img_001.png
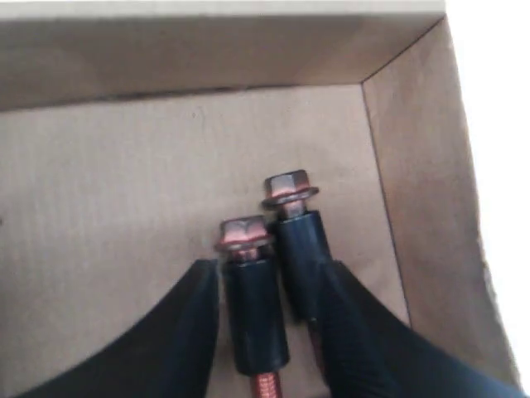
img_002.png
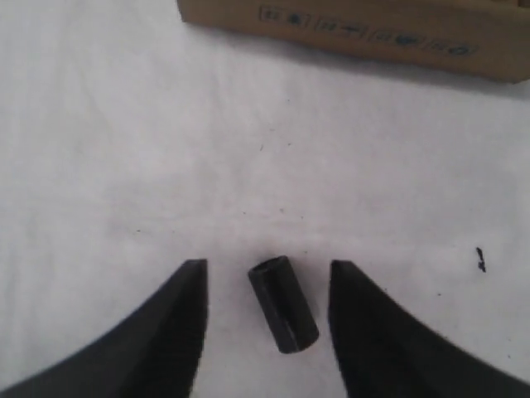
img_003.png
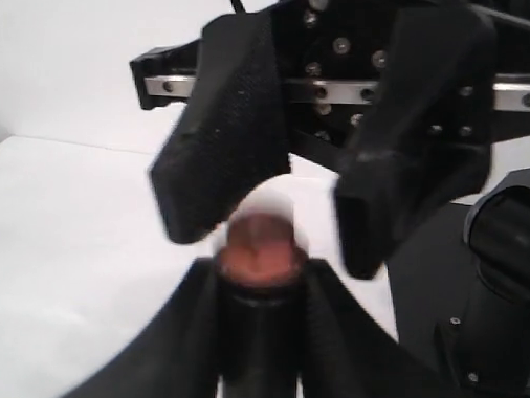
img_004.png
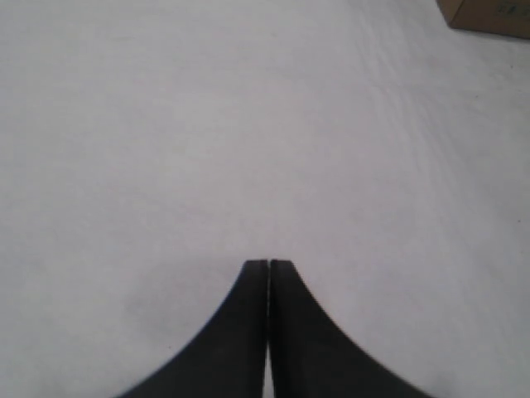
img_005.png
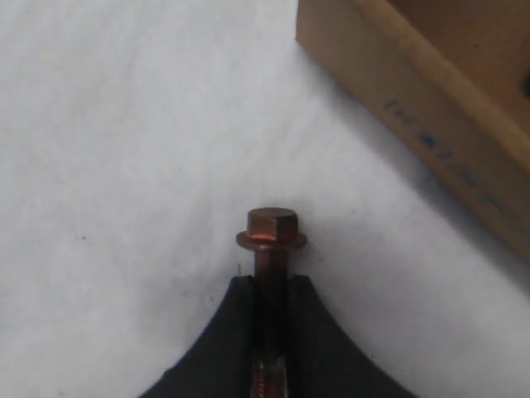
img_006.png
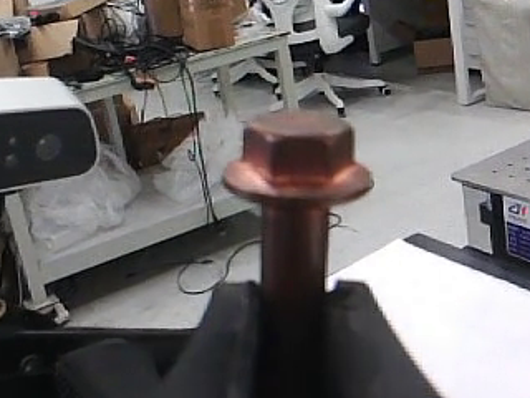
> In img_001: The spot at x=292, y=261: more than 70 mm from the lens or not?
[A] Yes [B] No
A
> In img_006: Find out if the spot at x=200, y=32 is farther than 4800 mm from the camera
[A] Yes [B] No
B
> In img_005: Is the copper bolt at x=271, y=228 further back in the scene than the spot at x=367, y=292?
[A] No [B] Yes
A
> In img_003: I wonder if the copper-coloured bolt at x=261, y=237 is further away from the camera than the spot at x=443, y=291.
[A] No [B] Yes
A
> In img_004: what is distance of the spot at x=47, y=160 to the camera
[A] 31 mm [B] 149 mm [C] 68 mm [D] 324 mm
D
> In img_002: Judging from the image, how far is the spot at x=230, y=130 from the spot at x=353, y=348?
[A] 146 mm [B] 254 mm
A
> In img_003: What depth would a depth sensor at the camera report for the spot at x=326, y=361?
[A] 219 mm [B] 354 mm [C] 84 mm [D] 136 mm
C
